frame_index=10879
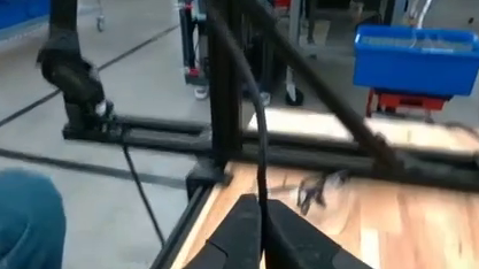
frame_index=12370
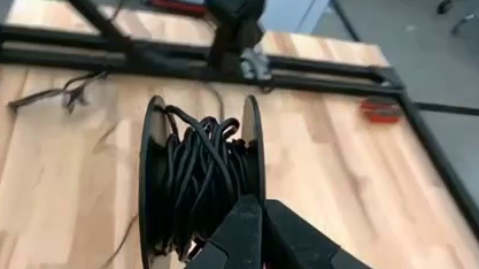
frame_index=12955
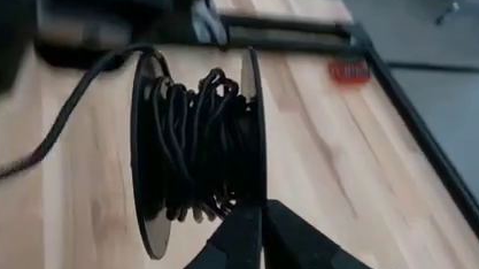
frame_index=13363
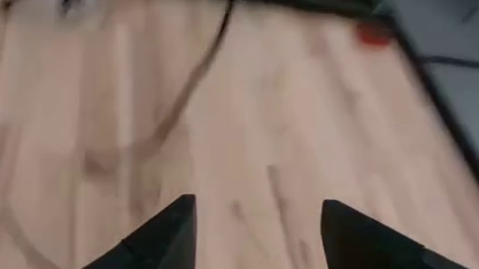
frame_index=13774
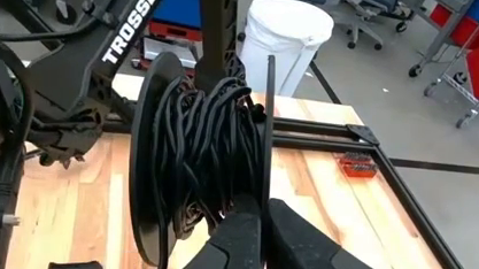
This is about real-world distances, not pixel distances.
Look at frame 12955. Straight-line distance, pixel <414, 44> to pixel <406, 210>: 2.334 m.
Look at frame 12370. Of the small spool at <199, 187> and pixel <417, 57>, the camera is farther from pixel <417, 57>.
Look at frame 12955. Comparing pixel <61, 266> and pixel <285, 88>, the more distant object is pixel <285, 88>.
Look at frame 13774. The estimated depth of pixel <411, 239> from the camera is 0.652 m.
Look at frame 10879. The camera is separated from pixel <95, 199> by 1.648 m.
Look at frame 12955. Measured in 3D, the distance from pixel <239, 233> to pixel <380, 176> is 0.493 m.
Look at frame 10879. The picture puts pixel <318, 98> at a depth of 0.463 m.
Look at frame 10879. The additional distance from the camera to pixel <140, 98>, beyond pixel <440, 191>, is 2.177 m.
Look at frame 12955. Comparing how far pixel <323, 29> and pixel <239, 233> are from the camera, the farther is pixel <323, 29>.
